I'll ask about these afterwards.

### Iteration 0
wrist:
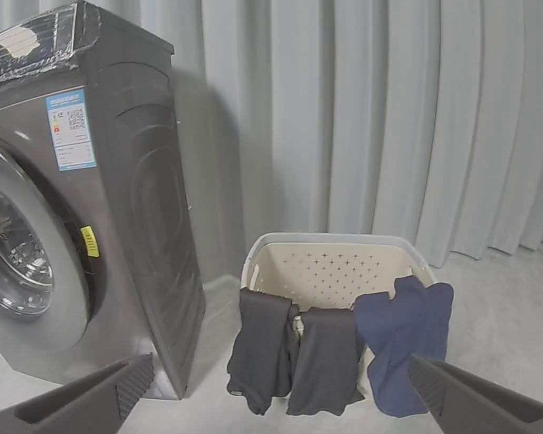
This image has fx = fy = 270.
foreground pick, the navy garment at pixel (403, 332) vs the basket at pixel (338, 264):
the navy garment
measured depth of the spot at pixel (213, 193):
96.4 cm
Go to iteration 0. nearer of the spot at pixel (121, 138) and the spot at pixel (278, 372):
the spot at pixel (121, 138)
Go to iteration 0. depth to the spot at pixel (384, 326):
41.3 cm

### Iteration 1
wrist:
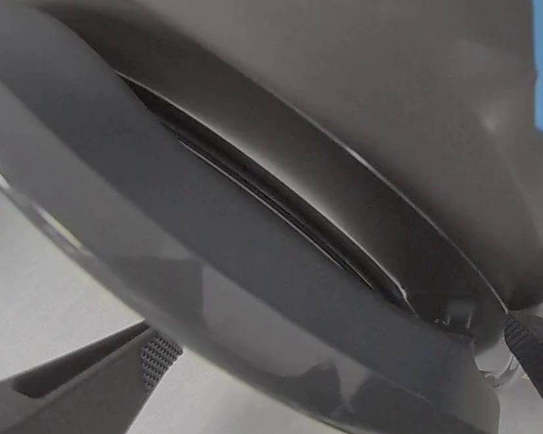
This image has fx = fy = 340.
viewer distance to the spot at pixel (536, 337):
7.9 cm
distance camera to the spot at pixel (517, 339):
8.7 cm
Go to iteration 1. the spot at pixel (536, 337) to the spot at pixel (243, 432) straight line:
69.1 cm
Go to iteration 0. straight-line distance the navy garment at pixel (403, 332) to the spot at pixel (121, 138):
55.9 cm

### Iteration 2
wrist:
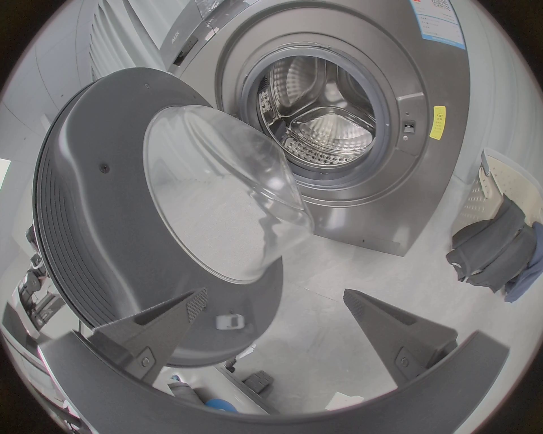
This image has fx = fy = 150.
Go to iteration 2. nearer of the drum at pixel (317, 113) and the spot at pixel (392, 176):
the spot at pixel (392, 176)
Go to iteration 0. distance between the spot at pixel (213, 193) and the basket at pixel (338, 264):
50.9 cm
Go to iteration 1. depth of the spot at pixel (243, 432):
63.9 cm
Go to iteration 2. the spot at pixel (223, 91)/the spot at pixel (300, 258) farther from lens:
the spot at pixel (300, 258)
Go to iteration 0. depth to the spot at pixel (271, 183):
97.2 cm
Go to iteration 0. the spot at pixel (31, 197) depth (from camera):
32.0 cm
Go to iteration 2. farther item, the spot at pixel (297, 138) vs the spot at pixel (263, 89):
the spot at pixel (297, 138)
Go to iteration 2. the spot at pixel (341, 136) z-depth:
48.2 cm
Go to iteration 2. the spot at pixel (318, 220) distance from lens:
50.8 cm
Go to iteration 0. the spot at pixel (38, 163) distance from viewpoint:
33.9 cm
